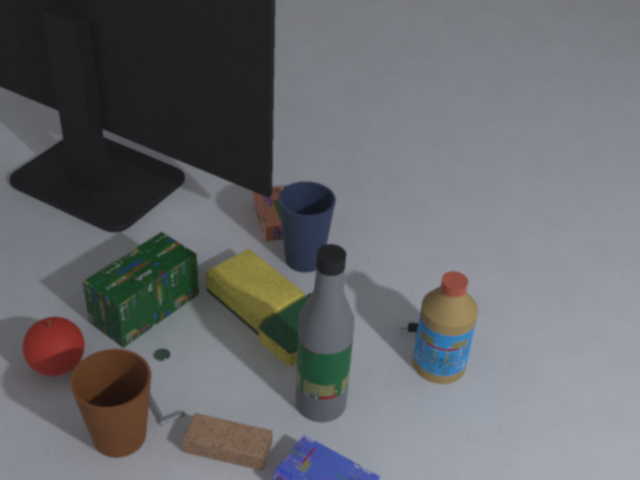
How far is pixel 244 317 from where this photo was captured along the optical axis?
116.6cm

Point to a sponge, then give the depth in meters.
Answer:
(251, 288), 1.176 meters

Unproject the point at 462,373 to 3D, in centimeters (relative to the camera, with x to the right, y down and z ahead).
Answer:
(17.2, 16.1, 112.0)

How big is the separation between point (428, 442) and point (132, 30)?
0.621 meters

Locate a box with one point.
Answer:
(141, 288)

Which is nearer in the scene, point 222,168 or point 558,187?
point 222,168

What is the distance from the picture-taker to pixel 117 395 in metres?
1.035

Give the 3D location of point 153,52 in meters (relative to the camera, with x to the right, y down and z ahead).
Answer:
(-0.210, -0.236, 1.169)

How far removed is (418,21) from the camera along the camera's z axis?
182.8 centimetres

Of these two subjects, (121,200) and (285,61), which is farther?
(285,61)

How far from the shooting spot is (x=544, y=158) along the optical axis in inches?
58.52

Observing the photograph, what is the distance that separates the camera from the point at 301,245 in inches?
47.85

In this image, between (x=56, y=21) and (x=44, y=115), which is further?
(x=44, y=115)

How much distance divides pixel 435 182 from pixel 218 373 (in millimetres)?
499

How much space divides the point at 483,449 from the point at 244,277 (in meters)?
0.369

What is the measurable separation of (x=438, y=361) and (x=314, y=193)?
29.3 centimetres

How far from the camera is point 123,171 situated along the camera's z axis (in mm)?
1392

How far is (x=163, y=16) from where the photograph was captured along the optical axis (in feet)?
3.692

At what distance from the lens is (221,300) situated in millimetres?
1197
